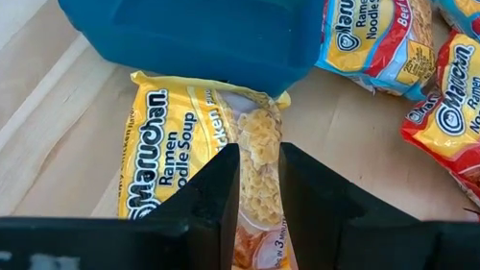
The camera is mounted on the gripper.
### Straight-line distance, gripper fingertips to the yellow Maruchan packet located at (194, 114)? Tell me briefly.
The gap is 0.112 meters.

